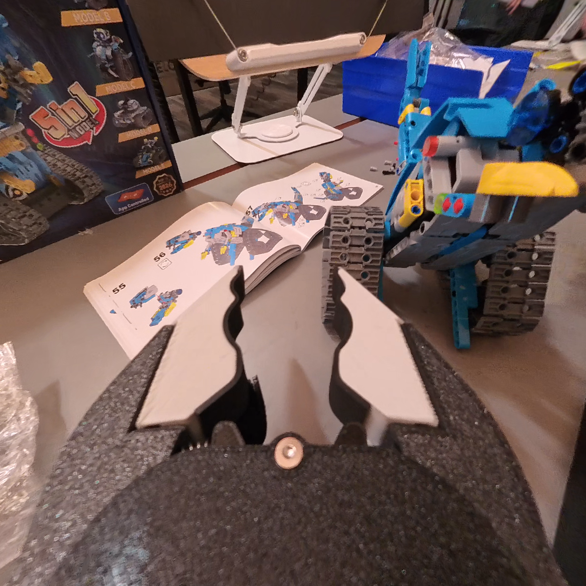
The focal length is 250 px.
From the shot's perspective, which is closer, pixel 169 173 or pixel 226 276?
pixel 226 276

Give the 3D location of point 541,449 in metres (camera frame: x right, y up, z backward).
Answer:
(0.156, -0.098, -0.157)

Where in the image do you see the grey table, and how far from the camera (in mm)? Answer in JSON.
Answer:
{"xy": [61, 316], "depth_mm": 227}

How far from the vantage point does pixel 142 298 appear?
0.230m

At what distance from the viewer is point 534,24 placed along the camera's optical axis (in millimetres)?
1945

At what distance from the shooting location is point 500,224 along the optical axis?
0.398 ft

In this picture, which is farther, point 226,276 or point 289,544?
point 226,276

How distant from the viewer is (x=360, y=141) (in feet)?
1.539

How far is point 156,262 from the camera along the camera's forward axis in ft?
0.830

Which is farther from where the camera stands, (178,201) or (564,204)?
(178,201)

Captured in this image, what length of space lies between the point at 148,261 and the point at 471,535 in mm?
290

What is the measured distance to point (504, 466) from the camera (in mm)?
53

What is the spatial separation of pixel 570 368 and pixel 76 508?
0.951ft

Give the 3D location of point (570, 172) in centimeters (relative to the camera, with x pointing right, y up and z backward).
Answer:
(9.0, 3.9, -8.0)

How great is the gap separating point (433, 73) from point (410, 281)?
0.404 metres

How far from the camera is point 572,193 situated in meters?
0.065

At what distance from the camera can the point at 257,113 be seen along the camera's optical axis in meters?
2.381

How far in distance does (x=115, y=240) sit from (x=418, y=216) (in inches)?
12.71
